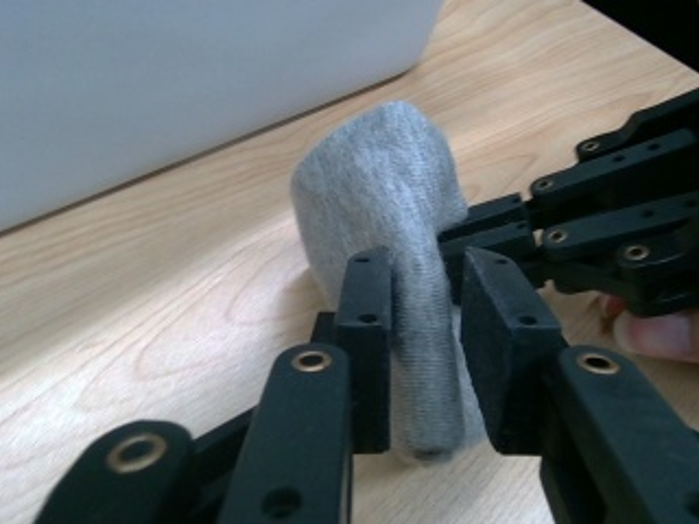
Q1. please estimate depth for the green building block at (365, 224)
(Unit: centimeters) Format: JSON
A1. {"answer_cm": null}

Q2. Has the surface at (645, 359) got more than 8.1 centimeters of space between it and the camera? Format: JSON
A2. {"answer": true}

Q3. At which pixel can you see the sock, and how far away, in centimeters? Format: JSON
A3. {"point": [383, 186], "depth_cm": 11.8}

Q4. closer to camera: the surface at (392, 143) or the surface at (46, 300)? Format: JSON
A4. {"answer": "surface at (392, 143)"}

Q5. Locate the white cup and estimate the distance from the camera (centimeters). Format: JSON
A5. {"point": null, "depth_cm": null}

